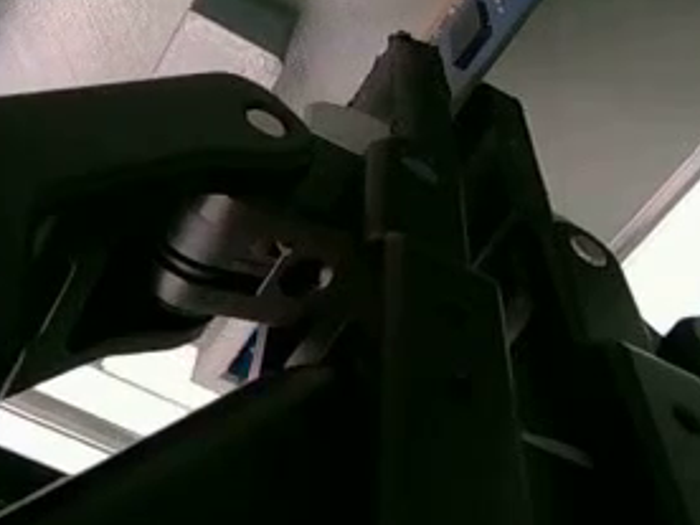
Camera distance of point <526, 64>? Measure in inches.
roughly 6.7 inches
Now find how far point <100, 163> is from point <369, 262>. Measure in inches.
roughly 1.1 inches
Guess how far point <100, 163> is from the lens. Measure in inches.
roughly 3.8 inches
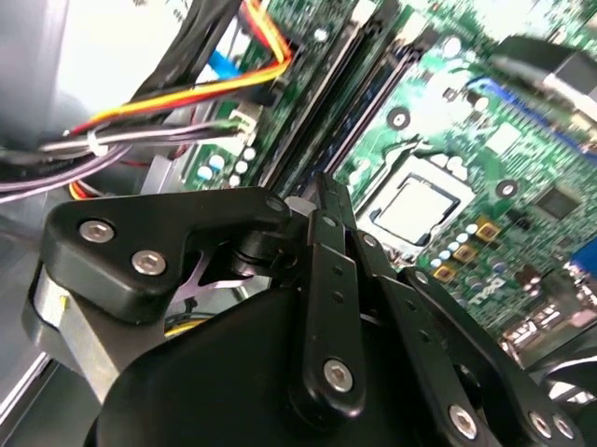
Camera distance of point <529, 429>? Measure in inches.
roughly 3.0 inches
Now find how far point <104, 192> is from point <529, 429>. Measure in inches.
roughly 9.4 inches
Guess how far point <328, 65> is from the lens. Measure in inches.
roughly 6.2 inches
